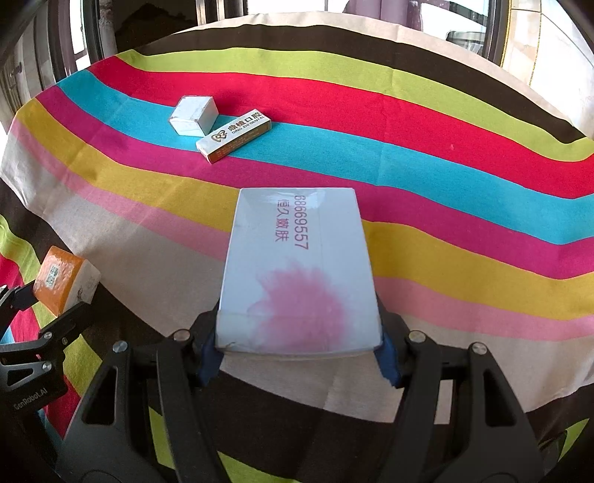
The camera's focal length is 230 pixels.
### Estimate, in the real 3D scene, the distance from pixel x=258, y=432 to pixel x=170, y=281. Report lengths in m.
0.106

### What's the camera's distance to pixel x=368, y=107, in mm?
222

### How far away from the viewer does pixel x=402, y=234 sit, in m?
0.154

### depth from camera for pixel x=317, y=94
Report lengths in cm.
23.1

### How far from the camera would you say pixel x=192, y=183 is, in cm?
19.2

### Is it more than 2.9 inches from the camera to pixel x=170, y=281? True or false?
True

